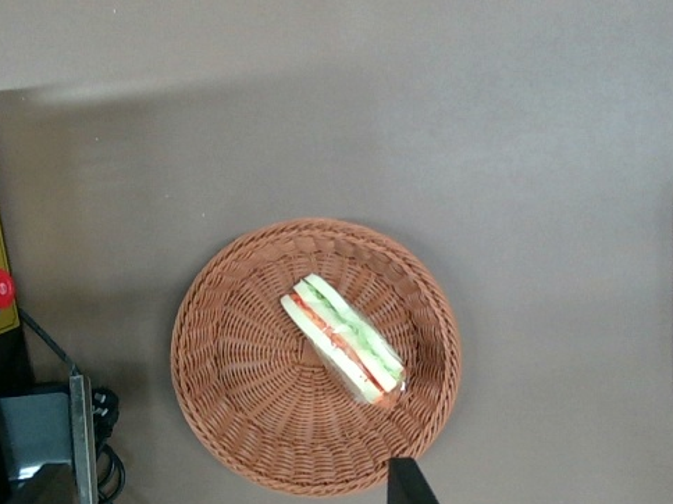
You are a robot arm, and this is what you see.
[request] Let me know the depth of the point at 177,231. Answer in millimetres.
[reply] 577
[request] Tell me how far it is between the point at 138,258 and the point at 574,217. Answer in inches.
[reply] 18
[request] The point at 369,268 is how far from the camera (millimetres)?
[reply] 566
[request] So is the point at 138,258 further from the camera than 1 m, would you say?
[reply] no
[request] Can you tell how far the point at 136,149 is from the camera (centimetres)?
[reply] 57
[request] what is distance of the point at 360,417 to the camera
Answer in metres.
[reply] 0.59
